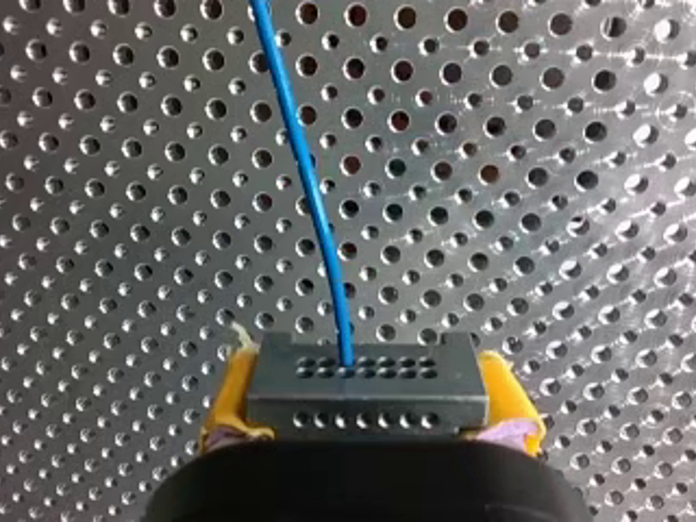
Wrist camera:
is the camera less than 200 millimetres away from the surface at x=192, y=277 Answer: No
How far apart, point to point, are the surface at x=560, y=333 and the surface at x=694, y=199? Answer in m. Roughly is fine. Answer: About 0.08 metres
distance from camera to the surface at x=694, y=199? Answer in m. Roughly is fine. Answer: About 0.27 metres
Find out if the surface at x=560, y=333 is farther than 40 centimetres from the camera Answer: No
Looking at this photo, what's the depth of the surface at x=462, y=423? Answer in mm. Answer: About 107 millimetres
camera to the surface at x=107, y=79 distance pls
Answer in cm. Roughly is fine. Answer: About 30 centimetres
